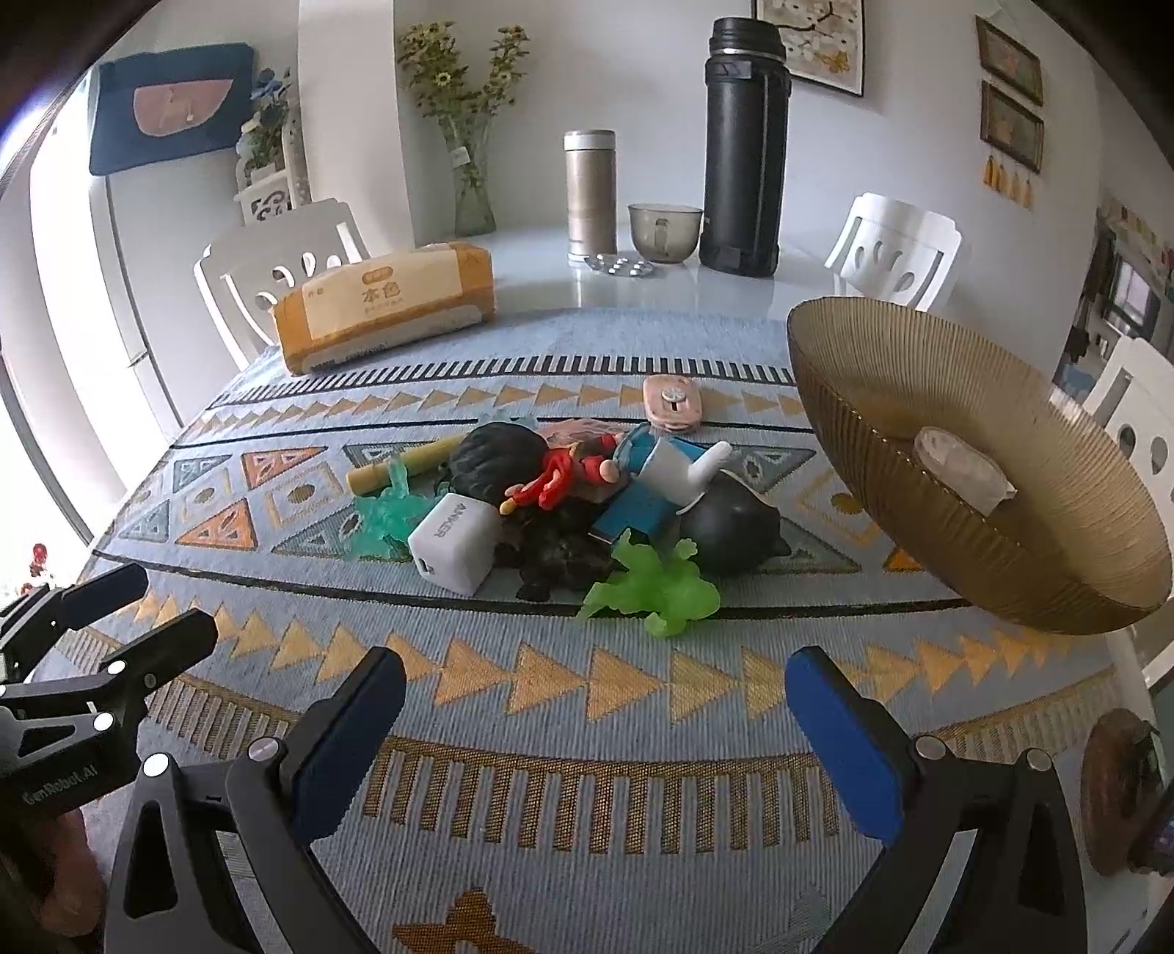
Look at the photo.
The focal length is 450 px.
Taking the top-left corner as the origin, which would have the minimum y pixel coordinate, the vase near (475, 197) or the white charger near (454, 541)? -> the vase
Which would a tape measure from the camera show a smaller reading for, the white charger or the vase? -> the white charger
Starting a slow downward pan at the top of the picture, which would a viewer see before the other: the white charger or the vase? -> the vase
